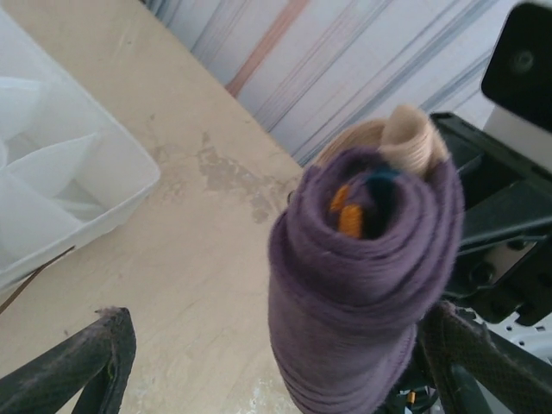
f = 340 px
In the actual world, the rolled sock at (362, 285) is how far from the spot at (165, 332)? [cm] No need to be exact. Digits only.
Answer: 30
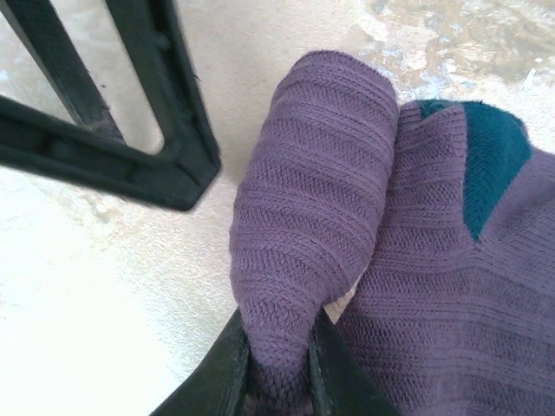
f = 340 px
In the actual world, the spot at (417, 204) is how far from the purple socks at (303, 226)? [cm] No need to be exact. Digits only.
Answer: 5
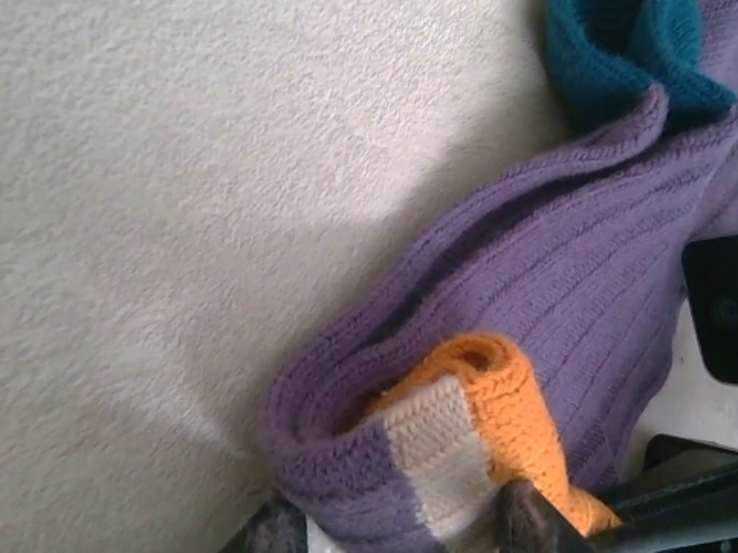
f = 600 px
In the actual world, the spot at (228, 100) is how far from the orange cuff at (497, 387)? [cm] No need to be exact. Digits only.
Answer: 5
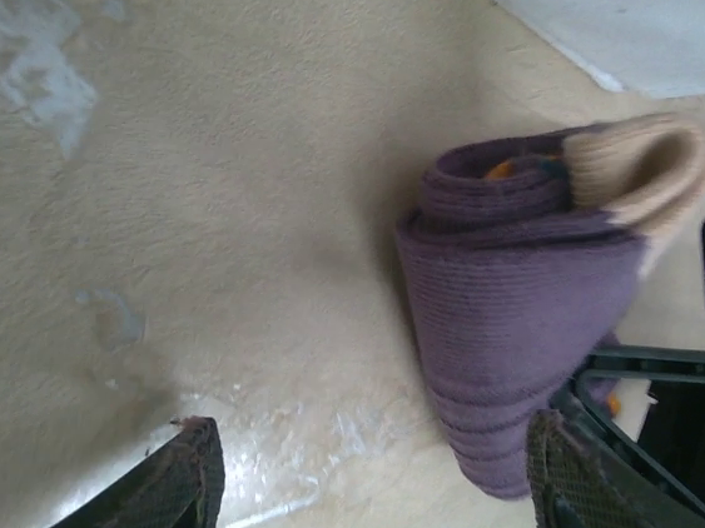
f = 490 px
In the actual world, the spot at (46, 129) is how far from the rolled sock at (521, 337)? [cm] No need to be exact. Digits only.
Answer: 10
